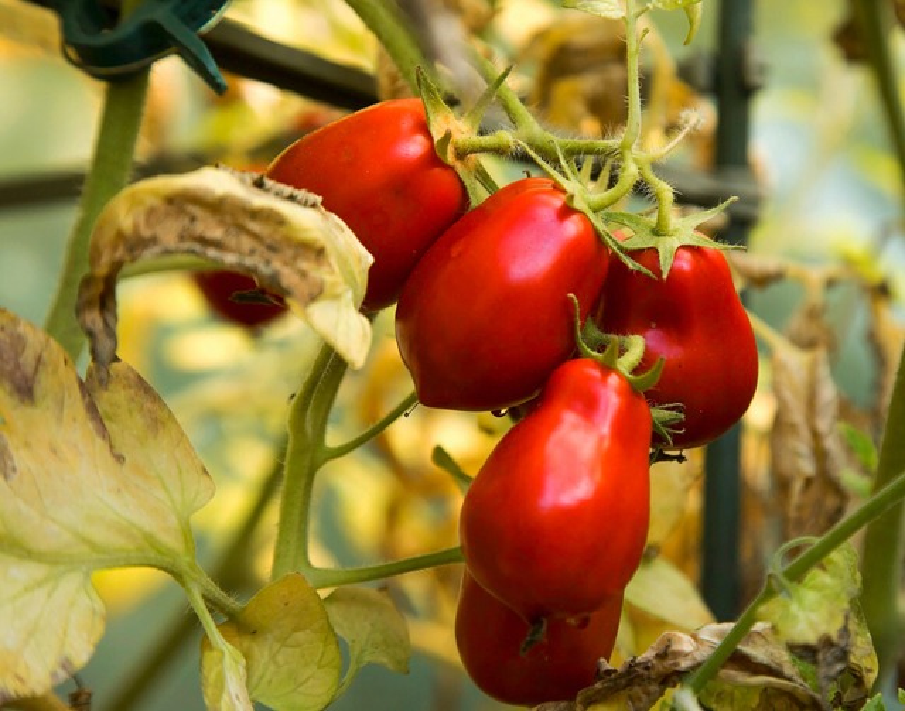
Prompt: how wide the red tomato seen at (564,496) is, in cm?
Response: Roughly 4.6 centimetres.

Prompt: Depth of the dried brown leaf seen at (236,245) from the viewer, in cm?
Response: About 51.3 centimetres from the camera.

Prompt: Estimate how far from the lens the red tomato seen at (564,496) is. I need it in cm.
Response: About 52.1 centimetres.

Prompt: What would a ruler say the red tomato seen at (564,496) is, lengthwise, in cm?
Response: Probably 6.9 centimetres.

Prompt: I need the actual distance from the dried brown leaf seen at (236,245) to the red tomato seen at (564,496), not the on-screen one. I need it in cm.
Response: Around 10.7 centimetres, point to point.

